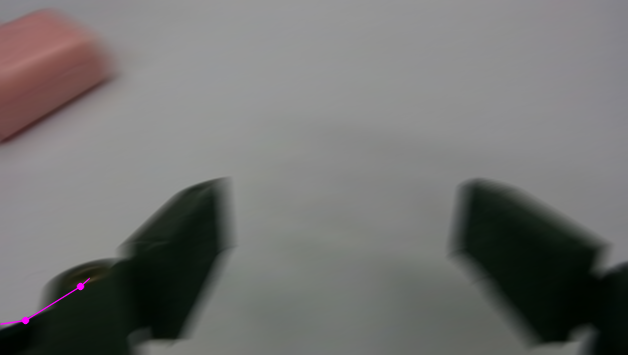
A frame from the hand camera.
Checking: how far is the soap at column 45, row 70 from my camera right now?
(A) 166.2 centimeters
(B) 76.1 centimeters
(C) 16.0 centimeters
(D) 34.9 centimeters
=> (C) 16.0 centimeters
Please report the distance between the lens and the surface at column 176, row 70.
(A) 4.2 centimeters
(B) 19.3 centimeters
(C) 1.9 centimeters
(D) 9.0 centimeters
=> (B) 19.3 centimeters
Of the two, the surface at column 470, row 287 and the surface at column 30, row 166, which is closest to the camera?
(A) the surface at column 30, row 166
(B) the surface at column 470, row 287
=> (B) the surface at column 470, row 287
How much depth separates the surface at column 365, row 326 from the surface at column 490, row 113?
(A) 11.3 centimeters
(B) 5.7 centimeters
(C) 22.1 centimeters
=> (B) 5.7 centimeters
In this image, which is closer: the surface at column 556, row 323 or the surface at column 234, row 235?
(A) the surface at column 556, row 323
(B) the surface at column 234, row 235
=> (A) the surface at column 556, row 323
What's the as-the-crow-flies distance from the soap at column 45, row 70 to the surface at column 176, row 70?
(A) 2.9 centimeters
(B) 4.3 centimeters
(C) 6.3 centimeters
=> (C) 6.3 centimeters
